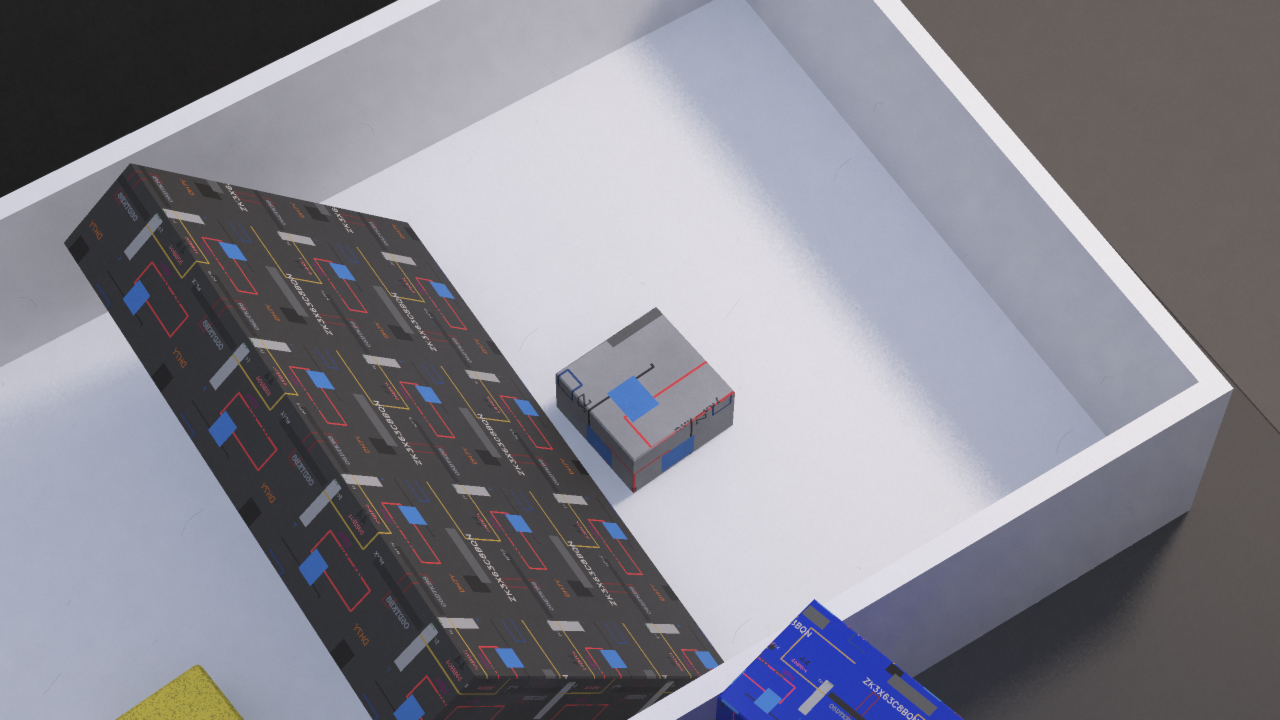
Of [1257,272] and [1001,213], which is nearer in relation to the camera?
[1001,213]

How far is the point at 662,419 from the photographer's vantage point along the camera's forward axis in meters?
1.452

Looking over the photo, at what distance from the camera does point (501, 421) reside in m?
1.411

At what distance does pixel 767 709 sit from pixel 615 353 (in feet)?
1.078

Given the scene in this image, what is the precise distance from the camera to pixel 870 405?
1.496 m

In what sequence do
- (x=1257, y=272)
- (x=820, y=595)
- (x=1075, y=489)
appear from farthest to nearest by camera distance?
(x=1257, y=272) > (x=820, y=595) > (x=1075, y=489)

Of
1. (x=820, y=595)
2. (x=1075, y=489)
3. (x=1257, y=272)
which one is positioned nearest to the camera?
(x=1075, y=489)

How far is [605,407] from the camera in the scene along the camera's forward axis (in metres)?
1.455

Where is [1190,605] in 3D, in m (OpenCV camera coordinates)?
(0.268, 0.120, 1.444)

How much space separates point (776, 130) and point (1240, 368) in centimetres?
104.6

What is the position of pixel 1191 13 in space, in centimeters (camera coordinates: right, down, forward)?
(50.5, -31.7, 271.5)

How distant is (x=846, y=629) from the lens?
1199mm

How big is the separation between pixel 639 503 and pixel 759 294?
137mm

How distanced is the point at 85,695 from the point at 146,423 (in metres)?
0.150

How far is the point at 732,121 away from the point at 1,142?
60.0 centimetres

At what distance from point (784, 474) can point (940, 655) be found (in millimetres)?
124

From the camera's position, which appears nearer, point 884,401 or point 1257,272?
point 884,401

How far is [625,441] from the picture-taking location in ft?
4.741

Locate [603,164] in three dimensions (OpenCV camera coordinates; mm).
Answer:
(-19, -104, 1570)

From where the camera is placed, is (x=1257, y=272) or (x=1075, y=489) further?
(x=1257, y=272)

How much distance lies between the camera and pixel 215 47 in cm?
201.6

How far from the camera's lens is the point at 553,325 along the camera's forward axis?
1.519 meters

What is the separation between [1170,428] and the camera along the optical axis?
136.0 centimetres
